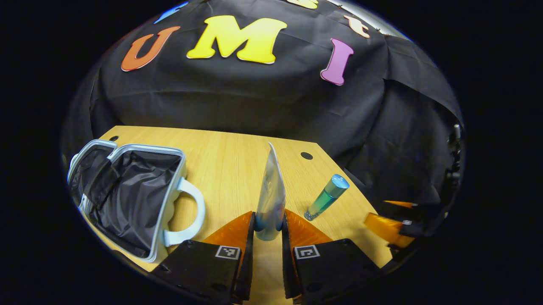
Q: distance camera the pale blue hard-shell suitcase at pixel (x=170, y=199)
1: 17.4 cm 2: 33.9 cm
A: 1
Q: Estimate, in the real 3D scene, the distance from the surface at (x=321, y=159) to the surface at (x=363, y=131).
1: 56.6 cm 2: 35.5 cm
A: 2
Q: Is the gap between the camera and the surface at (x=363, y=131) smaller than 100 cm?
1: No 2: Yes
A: 2
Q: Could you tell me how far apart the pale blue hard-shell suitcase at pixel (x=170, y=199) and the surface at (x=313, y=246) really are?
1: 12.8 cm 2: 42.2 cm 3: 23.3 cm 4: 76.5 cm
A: 3
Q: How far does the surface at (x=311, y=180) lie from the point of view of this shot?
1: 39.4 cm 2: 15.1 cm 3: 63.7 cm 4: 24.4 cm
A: 1
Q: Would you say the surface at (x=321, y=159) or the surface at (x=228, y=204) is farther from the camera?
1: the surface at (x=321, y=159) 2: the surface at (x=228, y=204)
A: 1
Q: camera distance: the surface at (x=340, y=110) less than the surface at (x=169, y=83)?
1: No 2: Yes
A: 1
